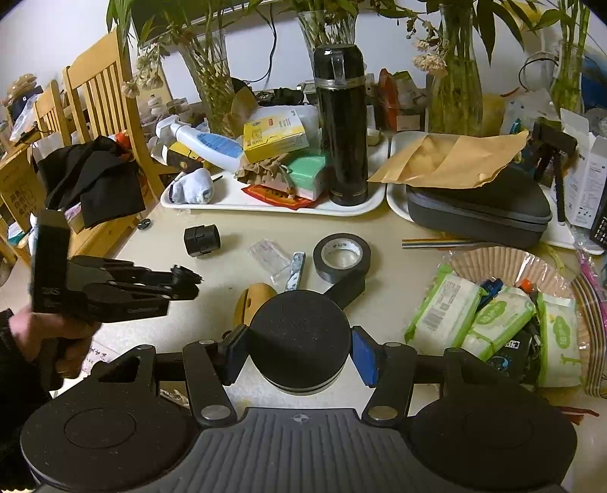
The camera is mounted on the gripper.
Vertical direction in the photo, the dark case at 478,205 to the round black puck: down.
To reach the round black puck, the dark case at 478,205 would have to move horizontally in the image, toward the left.
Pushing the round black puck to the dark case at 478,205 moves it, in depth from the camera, farther
